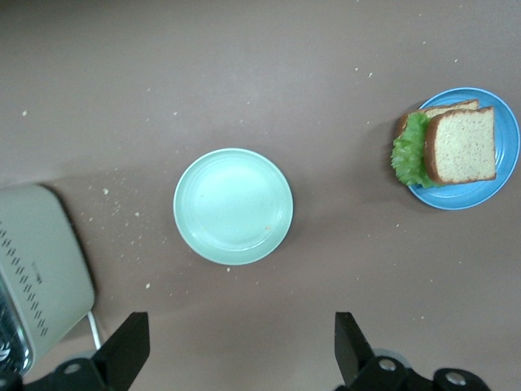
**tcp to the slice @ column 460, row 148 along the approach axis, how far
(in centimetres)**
Around 30.1 cm.

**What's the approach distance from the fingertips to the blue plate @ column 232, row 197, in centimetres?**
Around 38.1 cm.

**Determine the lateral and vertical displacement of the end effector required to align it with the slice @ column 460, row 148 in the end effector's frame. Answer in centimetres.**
29.6 cm right, then 10.9 cm up.

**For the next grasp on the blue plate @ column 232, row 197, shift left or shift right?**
Left.

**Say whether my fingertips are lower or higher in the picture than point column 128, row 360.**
Higher.

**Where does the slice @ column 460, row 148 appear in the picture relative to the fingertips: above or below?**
Above.

